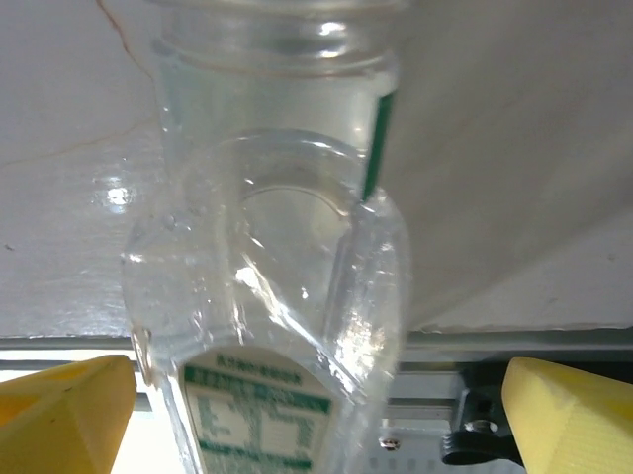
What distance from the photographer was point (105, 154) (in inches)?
4.31

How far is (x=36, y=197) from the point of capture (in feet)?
0.400

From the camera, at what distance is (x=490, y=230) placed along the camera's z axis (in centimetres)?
11.4

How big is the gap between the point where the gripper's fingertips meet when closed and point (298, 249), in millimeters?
34

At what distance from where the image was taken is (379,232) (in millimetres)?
112

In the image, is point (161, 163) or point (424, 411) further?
point (424, 411)

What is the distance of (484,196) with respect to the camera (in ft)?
0.351

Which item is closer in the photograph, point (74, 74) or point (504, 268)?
point (74, 74)

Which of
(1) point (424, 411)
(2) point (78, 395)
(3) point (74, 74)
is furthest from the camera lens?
(1) point (424, 411)

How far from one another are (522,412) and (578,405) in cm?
2.1

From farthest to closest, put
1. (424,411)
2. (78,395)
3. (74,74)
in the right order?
1. (424,411)
2. (74,74)
3. (78,395)

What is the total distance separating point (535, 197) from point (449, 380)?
0.097 m

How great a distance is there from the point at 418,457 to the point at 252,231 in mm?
186

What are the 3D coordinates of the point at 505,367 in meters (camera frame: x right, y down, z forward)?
(0.079, 0.054, 0.159)

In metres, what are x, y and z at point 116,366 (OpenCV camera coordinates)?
(-0.044, 0.029, 0.086)

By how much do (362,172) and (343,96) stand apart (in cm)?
2.0

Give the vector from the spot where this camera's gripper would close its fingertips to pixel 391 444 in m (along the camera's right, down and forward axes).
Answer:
(0.041, 0.080, 0.117)

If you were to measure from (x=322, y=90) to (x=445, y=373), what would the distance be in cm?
13.1

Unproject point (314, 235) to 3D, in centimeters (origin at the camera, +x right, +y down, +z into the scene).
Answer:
(0.0, 0.0, 10.7)

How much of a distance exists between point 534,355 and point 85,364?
153 mm

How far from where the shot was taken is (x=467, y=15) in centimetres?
8.0

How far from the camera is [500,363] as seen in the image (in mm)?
161

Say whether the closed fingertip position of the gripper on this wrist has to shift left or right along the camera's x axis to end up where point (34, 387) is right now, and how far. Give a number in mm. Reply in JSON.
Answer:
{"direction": "left", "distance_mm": 55}

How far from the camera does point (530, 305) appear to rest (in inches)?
5.23

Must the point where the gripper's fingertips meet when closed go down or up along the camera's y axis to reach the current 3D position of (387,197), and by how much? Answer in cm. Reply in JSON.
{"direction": "up", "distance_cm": 4.5}

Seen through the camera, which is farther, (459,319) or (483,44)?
(459,319)

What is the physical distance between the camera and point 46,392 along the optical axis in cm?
7.2
